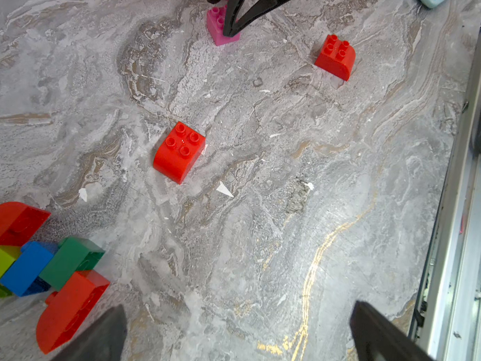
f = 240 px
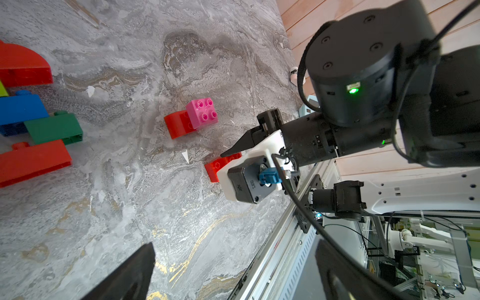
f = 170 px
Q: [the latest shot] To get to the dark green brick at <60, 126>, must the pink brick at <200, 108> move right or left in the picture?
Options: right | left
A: left
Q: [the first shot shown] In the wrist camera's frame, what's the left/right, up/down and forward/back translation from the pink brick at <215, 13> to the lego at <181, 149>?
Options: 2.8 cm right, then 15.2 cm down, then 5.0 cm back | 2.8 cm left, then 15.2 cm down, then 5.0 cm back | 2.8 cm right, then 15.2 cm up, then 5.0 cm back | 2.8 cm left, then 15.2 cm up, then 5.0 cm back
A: 2.8 cm left, then 15.2 cm down, then 5.0 cm back
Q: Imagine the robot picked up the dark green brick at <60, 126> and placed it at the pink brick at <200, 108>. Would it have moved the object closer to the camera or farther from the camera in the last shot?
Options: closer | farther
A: farther
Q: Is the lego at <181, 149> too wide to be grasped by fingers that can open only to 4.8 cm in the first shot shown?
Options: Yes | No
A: No
